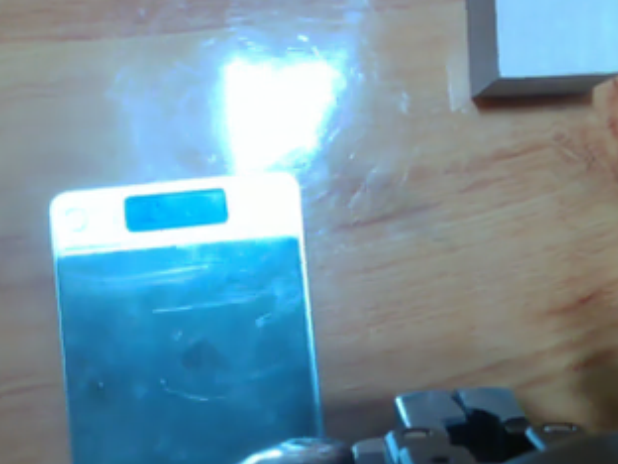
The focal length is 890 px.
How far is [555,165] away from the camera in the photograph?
39.3 centimetres

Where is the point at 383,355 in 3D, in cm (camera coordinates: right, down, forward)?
(3.2, 5.4, 38.9)

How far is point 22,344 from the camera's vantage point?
38.5cm

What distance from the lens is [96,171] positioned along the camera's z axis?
387 mm

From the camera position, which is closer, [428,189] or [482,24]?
[482,24]

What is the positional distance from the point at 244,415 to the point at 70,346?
3.07 inches

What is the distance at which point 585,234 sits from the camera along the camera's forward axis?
0.393 m

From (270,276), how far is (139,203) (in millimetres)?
63

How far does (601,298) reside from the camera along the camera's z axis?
0.393 m

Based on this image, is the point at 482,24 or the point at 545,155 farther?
the point at 545,155

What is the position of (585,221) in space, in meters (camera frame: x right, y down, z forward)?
(0.121, -0.005, 0.393)

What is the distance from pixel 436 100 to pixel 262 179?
8.4 cm

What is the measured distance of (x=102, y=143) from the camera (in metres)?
0.388

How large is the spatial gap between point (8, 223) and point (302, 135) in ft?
0.433

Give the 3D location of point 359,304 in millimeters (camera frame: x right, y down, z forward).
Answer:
(22, 31, 389)

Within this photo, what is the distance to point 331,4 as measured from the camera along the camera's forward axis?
39.2 cm

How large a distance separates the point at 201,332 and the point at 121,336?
33 mm

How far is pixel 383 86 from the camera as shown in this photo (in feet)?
1.285

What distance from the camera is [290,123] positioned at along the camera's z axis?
39.0 cm
